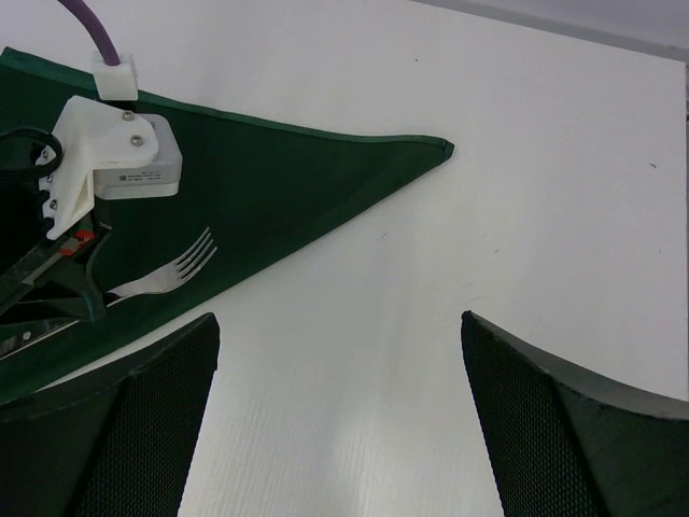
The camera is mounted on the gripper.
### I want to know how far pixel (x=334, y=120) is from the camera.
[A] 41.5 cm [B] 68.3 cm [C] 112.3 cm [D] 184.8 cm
A

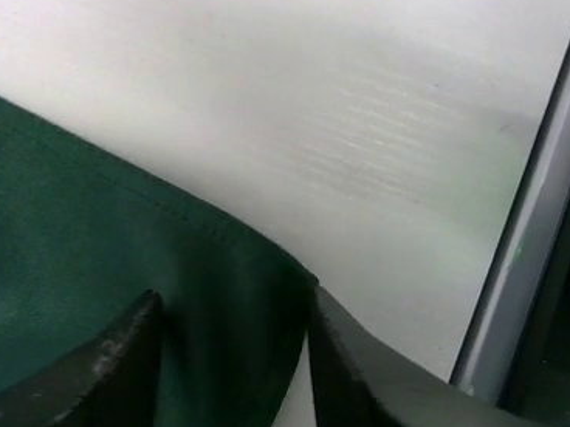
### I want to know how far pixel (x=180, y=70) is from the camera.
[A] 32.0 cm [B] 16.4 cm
B

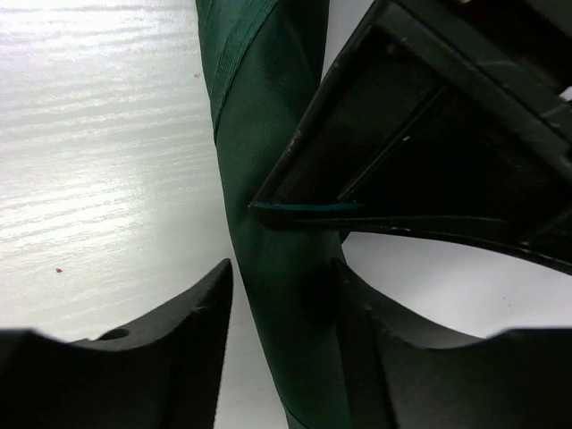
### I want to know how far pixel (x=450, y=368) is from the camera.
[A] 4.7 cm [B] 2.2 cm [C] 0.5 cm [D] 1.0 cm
A

